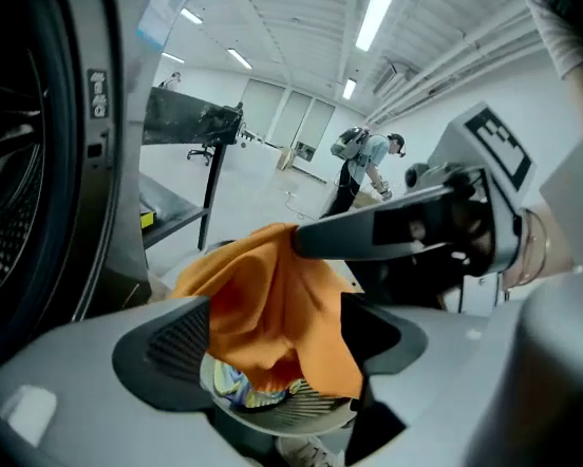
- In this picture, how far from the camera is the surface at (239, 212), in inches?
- 62.4 in.
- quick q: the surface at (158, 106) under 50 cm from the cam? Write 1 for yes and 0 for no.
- 1
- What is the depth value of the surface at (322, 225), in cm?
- 9.3 cm.
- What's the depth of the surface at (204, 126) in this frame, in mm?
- 427 mm.
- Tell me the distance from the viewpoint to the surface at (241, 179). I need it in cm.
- 242.9 cm.
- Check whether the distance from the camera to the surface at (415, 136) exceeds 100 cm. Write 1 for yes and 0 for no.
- 1
